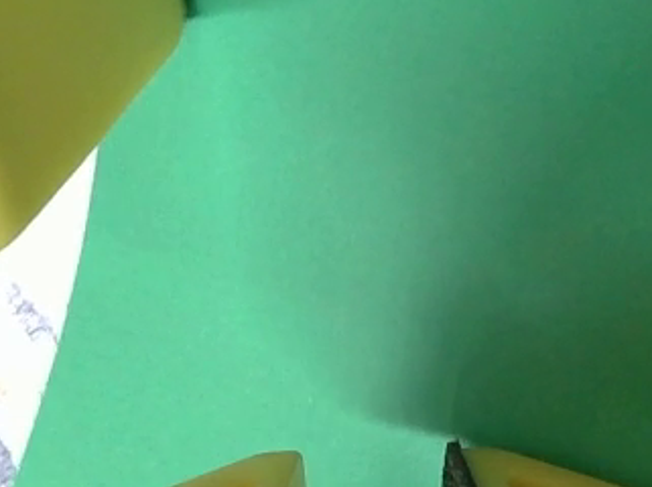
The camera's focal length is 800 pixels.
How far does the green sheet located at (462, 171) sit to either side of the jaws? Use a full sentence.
With respect to the gripper tips, the lateral displacement of the green sheet located at (462, 171) is 0.8 cm right.
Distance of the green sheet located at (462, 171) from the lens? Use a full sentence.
The camera is separated from the green sheet located at (462, 171) by 8.1 cm.
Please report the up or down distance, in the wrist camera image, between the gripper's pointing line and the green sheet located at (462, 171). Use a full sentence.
The gripper's vertical error to the green sheet located at (462, 171), expressed in its own frame, is 3.9 cm up.
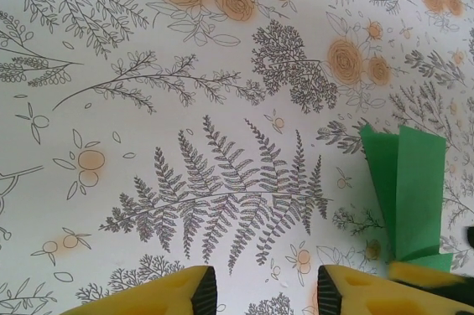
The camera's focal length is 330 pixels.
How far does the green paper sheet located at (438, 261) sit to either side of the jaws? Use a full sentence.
With respect to the gripper tips, the lateral displacement of the green paper sheet located at (438, 261) is 15.4 cm right.
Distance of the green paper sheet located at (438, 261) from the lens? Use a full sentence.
The camera is separated from the green paper sheet located at (438, 261) by 28.6 cm.
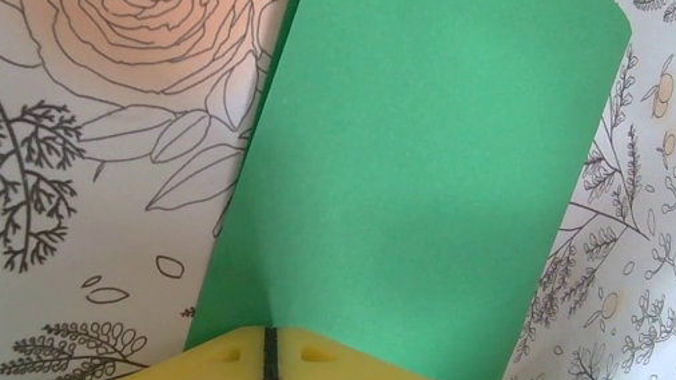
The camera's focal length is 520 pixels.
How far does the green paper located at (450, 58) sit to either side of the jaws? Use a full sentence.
With respect to the gripper tips, the lateral displacement of the green paper located at (450, 58) is 3.6 cm right.
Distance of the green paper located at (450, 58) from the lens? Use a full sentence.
The camera is separated from the green paper located at (450, 58) by 10.4 cm.
